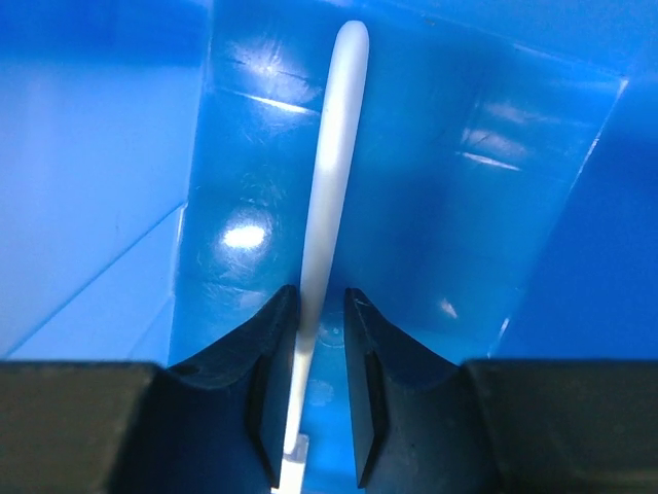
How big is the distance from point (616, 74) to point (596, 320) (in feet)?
0.240

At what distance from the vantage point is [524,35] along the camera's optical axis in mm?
116

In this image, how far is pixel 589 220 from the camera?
0.125m

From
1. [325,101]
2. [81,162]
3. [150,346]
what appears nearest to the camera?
[81,162]

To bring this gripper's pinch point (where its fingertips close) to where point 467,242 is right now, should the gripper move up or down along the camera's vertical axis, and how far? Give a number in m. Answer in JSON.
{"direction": "up", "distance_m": 0.020}

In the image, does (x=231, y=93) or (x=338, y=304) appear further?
(x=338, y=304)

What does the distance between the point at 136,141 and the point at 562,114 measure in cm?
12.2

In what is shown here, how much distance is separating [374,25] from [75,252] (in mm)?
97

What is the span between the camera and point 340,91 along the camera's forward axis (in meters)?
0.114

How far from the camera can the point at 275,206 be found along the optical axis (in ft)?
0.453

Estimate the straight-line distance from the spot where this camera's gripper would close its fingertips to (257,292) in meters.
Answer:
0.023

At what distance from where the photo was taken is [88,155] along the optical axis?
77mm

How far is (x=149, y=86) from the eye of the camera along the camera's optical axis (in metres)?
0.093

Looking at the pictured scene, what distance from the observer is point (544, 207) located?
0.448ft

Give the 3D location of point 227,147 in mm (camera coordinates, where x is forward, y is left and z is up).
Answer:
(130, 32, 32)

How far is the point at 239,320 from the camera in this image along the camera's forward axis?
6.16 inches

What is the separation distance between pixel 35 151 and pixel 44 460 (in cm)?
5.2

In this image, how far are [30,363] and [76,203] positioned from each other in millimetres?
51

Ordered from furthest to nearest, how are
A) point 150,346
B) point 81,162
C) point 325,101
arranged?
1. point 150,346
2. point 325,101
3. point 81,162

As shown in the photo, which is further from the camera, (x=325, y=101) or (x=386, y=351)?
(x=325, y=101)

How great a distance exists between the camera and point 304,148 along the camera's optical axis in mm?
130

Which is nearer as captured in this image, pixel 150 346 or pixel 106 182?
pixel 106 182

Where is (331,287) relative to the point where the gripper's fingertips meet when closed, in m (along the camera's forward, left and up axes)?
(0.001, -0.005, 0.003)

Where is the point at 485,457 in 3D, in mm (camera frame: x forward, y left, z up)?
(29, -12, -16)

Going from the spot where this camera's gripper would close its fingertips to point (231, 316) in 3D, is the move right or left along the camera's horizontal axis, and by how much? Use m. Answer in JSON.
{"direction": "left", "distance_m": 0.034}

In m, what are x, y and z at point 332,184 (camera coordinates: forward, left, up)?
(0.125, -0.002, 0.019)

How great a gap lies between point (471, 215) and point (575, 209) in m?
0.033
